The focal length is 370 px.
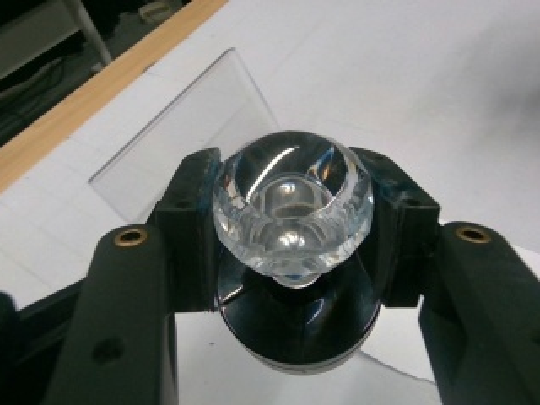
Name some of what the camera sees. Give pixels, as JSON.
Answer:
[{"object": "clear-handled stamp", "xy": [292, 205]}]

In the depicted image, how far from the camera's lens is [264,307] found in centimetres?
10.4

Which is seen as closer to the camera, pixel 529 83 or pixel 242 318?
pixel 242 318

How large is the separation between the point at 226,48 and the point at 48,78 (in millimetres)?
1811

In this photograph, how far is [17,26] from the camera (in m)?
1.431

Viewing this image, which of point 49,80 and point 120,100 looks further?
point 49,80

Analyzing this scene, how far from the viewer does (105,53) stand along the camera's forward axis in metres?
1.672

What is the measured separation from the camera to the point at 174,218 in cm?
8.1

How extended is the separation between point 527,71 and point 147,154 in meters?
0.339

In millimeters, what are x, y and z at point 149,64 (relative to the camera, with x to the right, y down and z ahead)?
(-153, -174, 461)

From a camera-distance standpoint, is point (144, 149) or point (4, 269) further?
point (4, 269)

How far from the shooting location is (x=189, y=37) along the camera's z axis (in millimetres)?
465

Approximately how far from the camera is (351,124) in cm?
32.5

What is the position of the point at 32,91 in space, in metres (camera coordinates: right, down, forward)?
(-1.169, -0.545, 1.778)

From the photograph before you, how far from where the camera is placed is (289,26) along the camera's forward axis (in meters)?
0.444

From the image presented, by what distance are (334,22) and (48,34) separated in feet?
5.144

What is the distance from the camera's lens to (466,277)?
66 millimetres

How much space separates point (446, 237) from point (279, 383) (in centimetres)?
16.3
